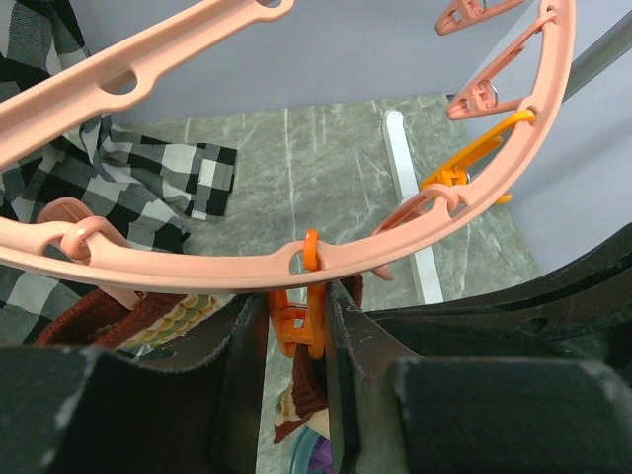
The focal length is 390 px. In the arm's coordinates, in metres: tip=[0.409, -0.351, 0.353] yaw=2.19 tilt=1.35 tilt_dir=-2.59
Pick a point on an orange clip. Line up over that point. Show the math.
Orange clip: pixel (297, 323)
Where the gripper would land: (299, 285)
Error right in the image: about 0.002 m
Error up in the image: about -0.013 m
Image right, in the arm's axes = (cos(yaw), sin(yaw)) = (cos(2.19), sin(2.19)) = (-0.580, 0.814)
Image up, in the arm's axes = (-sin(yaw), cos(yaw)) = (-0.814, -0.580)
Move = error right * image right + error up * image up = 0.002 * (-0.580, 0.814) + (-0.013) * (-0.814, -0.580) = (0.009, 0.009) m
Target = tip + move = (0.409, -0.351) + (0.009, 0.009) = (0.418, -0.342) m
Length of the move = sqrt(0.009^2 + 0.009^2) = 0.013 m
Lined up before the move (within 0.02 m)? 0.013 < 0.02, so yes
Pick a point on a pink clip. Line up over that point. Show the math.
Pink clip: pixel (66, 209)
Where the gripper would land: (299, 285)
Error right in the image: about -0.080 m
Error up in the image: about 0.010 m
Image right, in the arm's axes = (cos(yaw), sin(yaw)) = (cos(2.19), sin(2.19)) = (-0.580, 0.814)
Image up, in the arm's axes = (-sin(yaw), cos(yaw)) = (-0.814, -0.580)
Move = error right * image right + error up * image up = -0.080 * (-0.580, 0.814) + 0.010 * (-0.814, -0.580) = (0.038, -0.071) m
Target = tip + move = (0.409, -0.351) + (0.038, -0.071) = (0.447, -0.422) m
Length of the move = sqrt(0.038^2 + (-0.071)^2) = 0.081 m
Lined up before the move (within 0.02 m)? 0.081 >= 0.02, so no
